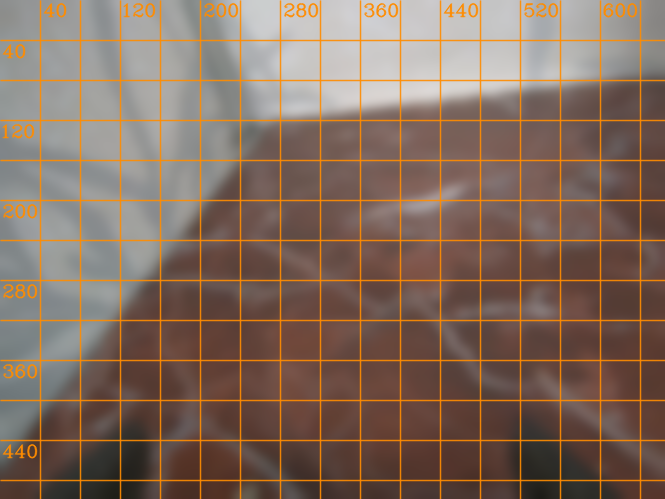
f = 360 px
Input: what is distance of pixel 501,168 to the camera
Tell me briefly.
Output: Measured from the camera, pixel 501,168 is 12.0 in away.
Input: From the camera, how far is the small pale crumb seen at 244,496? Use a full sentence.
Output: From the lens, the small pale crumb seen at 244,496 is about 6.9 in away.
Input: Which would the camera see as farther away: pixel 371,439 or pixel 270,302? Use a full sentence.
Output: In terms of distance to the camera, between pixel 371,439 and pixel 270,302 the larger belongs to pixel 270,302.
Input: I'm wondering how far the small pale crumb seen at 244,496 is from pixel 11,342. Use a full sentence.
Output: The actual distance between pixel 11,342 and the small pale crumb seen at 244,496 is close to 9.7 in.
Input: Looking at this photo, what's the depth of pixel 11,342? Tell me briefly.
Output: The image puts pixel 11,342 at a depth of 11.4 in.
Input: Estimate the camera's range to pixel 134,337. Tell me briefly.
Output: Pixel 134,337 sits 10.5 in from the camera.
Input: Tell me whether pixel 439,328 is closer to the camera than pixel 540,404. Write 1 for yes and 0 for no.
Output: 0
